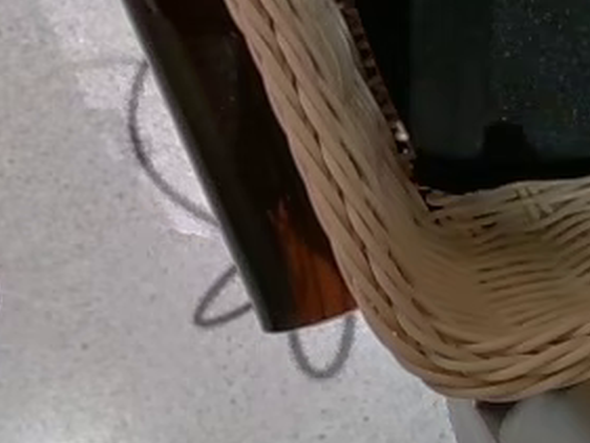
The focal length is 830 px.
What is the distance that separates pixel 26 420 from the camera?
0.555 metres

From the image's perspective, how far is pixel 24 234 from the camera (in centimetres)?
53.6

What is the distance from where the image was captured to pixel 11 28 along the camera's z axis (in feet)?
1.693

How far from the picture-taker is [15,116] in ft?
1.722

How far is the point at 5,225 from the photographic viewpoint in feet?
1.755

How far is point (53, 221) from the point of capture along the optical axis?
0.535m
